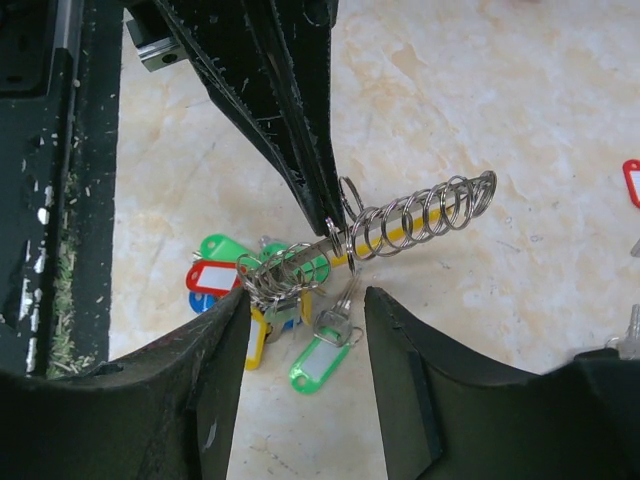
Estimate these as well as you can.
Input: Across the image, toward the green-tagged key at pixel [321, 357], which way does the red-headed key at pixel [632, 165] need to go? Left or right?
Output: left
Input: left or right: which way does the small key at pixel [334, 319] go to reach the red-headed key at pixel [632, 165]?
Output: right
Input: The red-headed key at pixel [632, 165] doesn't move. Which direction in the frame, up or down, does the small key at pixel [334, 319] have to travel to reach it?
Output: up
